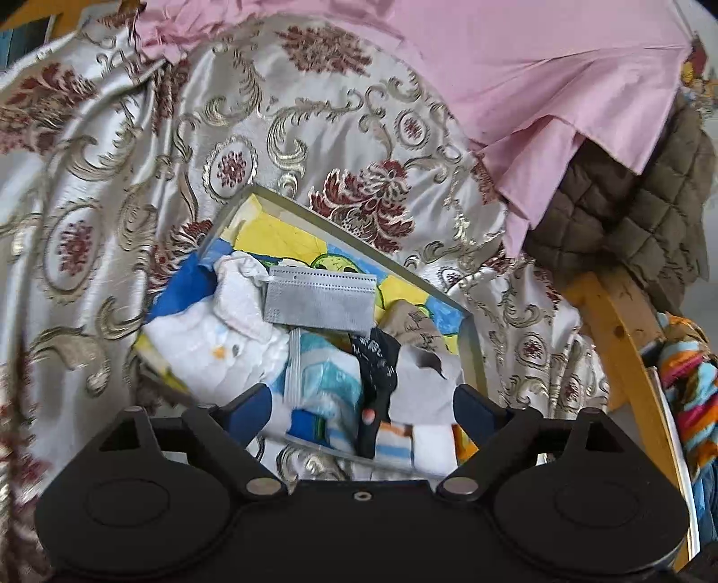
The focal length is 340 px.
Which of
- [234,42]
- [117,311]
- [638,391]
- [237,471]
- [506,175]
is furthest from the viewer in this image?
[506,175]

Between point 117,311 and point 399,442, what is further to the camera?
point 399,442

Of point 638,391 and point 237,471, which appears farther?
point 638,391

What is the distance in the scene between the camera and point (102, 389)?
16.3cm

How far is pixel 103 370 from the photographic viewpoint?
6.63 inches

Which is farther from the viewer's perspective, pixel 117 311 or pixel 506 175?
pixel 506 175

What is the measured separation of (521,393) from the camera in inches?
17.12

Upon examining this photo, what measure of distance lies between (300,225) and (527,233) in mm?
543

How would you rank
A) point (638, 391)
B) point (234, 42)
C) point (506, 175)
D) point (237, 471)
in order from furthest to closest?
point (506, 175)
point (638, 391)
point (234, 42)
point (237, 471)

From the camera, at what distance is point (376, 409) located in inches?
9.77

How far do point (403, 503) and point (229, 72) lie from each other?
1.527 ft

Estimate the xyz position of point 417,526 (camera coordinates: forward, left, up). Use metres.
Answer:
(0.048, -0.009, -0.037)

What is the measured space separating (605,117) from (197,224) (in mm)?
784

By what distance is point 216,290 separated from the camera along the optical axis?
23.5cm

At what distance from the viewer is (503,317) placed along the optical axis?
58.6 centimetres

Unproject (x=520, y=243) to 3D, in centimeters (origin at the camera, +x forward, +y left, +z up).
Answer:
(63.6, -32.6, 13.9)

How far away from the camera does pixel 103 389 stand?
0.163m

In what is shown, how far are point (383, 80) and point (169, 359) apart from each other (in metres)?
0.495

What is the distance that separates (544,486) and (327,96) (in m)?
0.469

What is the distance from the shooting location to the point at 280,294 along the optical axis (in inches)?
9.81

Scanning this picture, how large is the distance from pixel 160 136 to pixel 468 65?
745 millimetres

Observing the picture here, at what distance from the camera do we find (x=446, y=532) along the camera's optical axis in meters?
0.045

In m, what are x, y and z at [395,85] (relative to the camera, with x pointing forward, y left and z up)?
(0.454, -0.052, 0.363)
